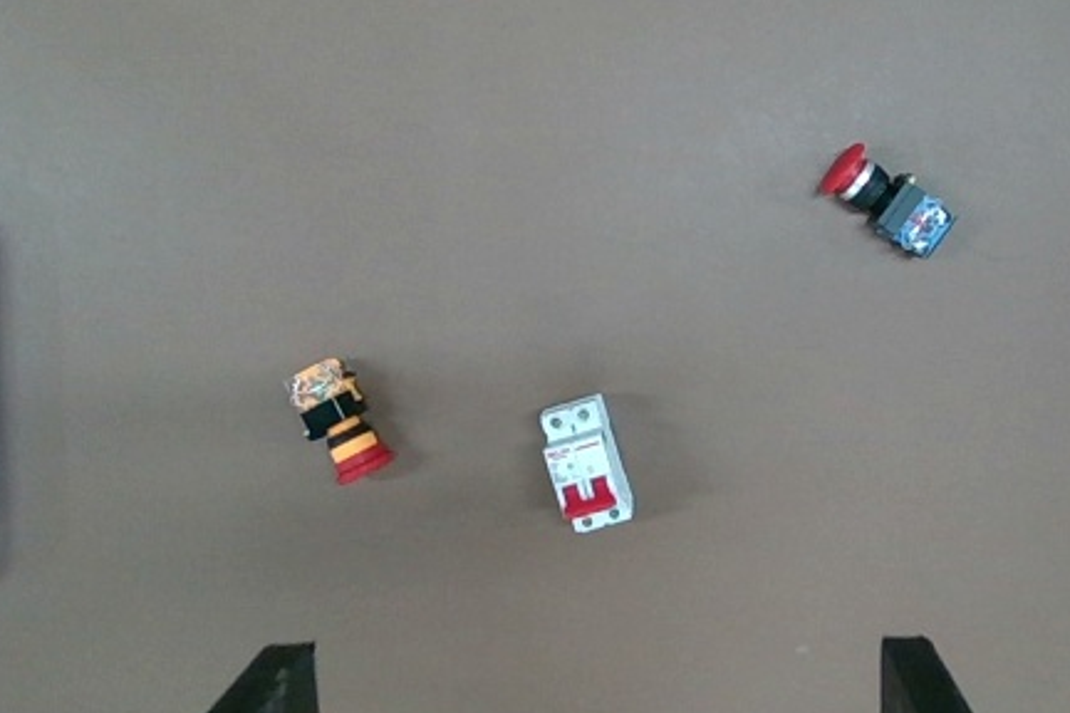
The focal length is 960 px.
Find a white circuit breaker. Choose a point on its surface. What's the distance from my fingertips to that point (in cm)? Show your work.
Where the fingertips would meet: pixel (598, 657), depth ≈ 16.4 cm
White circuit breaker: pixel (583, 446), depth ≈ 56.4 cm
Ahead = object depth − fingertip depth = 56.4 − 16.4 = 40.0 cm
Right of the fingertips ≈ -3.5 cm
Down from the fingertips ≈ 2.2 cm
Total distance = √(ahead² + right² + down²) = √(40.0² + (-3.5)² + 2.2²) = 40.2 cm
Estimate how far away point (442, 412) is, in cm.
62.6
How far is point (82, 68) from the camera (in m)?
0.613
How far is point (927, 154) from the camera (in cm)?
60.9
